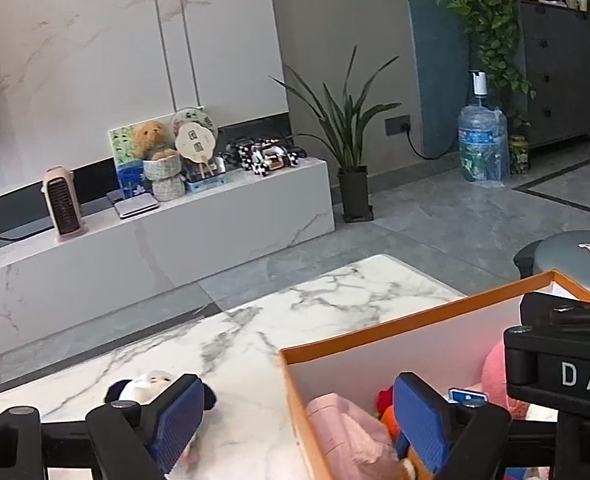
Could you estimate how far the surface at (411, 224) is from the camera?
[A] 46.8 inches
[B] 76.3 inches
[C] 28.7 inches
[B]
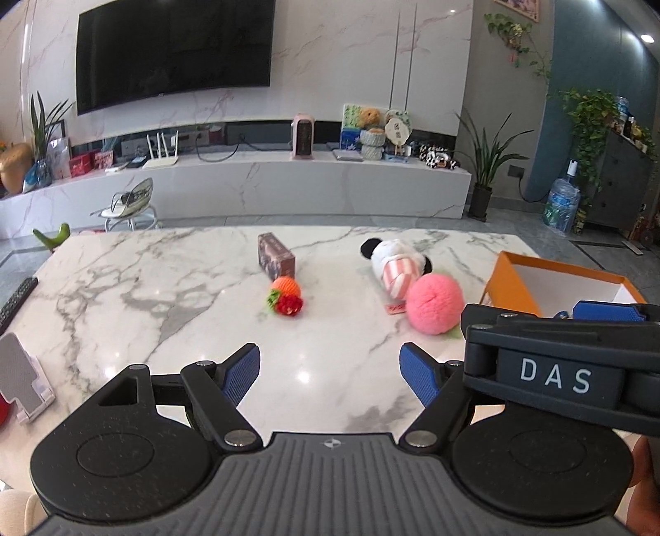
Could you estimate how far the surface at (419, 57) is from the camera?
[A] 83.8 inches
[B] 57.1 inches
[B]
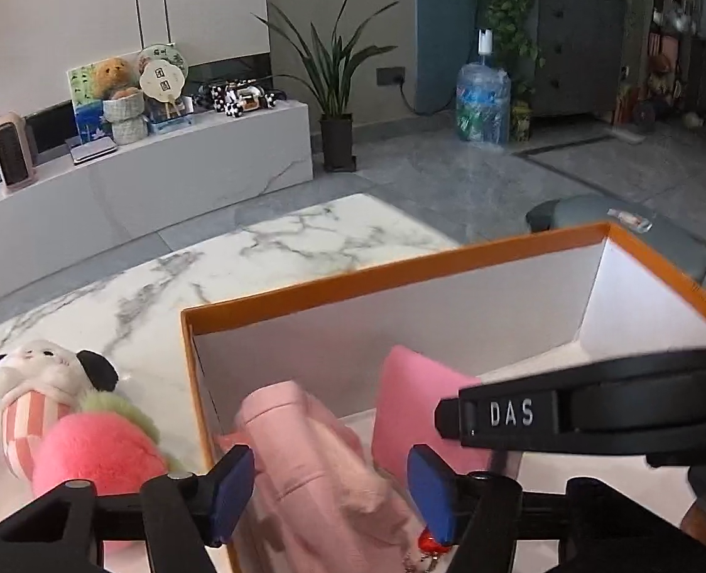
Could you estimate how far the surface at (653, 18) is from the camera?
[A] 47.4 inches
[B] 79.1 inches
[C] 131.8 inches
[C]
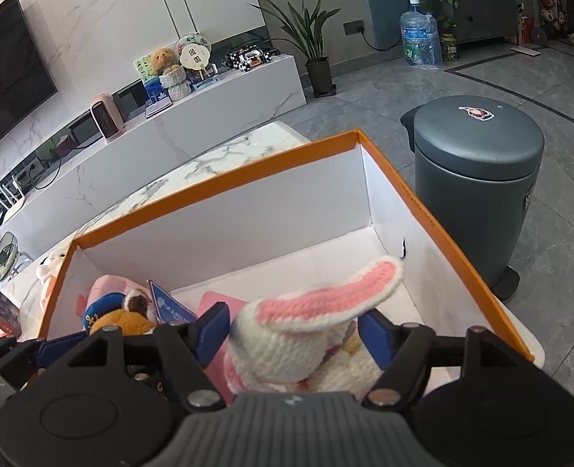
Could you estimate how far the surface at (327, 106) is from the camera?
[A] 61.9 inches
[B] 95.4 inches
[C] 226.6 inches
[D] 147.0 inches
[A]
